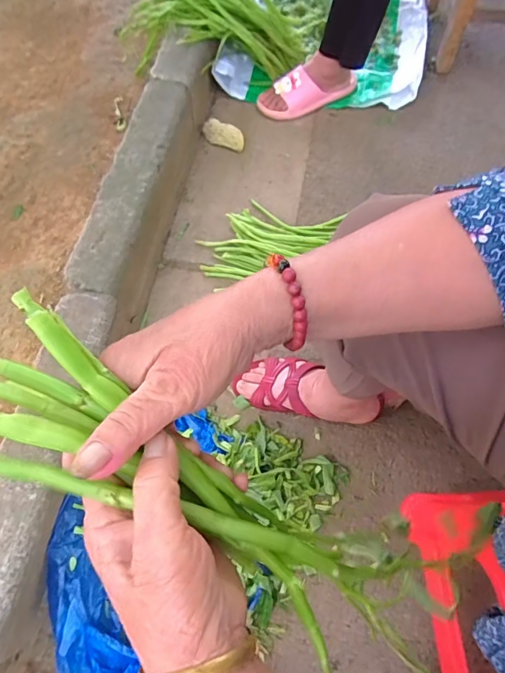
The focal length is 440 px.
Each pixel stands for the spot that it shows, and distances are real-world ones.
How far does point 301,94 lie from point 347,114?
0.367 ft

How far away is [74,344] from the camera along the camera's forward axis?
0.234 meters

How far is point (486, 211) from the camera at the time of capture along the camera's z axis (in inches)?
10.09

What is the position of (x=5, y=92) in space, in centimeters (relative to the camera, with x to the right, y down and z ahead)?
(-57.8, -56.8, 102.6)

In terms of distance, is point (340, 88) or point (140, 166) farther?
point (340, 88)

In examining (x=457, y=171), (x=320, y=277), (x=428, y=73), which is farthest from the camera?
(x=428, y=73)

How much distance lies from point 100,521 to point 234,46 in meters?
1.125

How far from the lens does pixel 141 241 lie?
0.789 m

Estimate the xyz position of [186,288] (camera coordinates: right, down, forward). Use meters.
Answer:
(-0.126, -0.091, 0.839)

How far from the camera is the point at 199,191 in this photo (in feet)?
3.058

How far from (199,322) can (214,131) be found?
2.799ft

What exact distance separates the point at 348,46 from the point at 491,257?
3.299 ft

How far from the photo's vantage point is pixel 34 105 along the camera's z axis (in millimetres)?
1011

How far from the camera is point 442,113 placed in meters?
0.991

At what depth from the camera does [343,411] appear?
26.34 inches

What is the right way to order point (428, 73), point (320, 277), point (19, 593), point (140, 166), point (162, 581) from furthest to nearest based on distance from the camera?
1. point (428, 73)
2. point (140, 166)
3. point (19, 593)
4. point (320, 277)
5. point (162, 581)

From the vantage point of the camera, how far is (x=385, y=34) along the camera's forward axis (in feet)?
3.633

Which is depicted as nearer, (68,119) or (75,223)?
(75,223)

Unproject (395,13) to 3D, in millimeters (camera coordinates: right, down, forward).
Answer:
(357, -807, 1126)

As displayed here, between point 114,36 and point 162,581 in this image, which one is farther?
point 114,36

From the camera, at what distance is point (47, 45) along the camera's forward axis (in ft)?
3.561

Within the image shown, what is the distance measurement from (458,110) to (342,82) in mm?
263

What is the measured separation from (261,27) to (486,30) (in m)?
0.541
